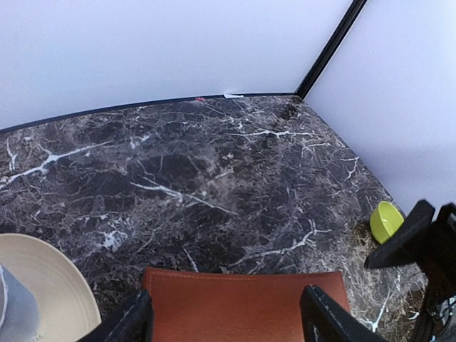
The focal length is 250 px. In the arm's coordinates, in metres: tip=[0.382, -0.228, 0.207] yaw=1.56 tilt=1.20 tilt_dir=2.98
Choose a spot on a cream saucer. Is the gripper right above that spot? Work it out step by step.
Cream saucer: at (60, 290)
Spot straight below the gripper: (176, 327)
Gap right in the image ≈ -0.119 m
Gap up in the image ≈ 0.024 m
Image right, in the arm's axes = (cos(yaw), sin(yaw)) = (cos(1.56), sin(1.56)) = (0.011, 1.000)
Image up, in the arm's axes = (-sin(yaw), cos(yaw)) = (-1.000, 0.011)
Move = gap right · image right + gap up · image up = -0.119 · (0.011, 1.000) + 0.024 · (-1.000, 0.011) = (-0.025, -0.119) m
Goal = tip + move = (0.382, -0.228) + (-0.025, -0.119) = (0.357, -0.347) m
Length of the move = √((-0.025)² + (-0.119)²) = 0.122 m
Lined up (within 0.02 m)? 0.122 ≥ 0.02, so no
